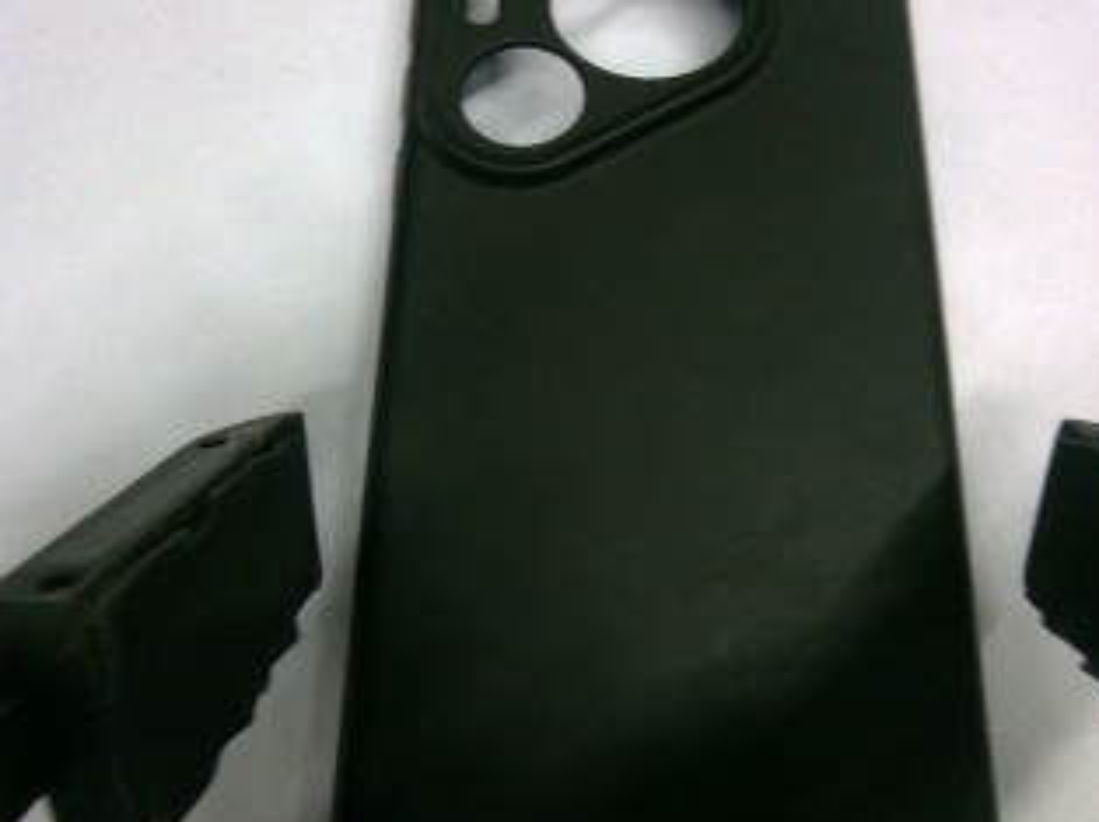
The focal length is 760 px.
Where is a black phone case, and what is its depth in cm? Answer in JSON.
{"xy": [666, 645], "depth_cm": 8.7}
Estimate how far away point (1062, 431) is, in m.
0.08
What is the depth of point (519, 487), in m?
0.10
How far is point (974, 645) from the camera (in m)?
0.09
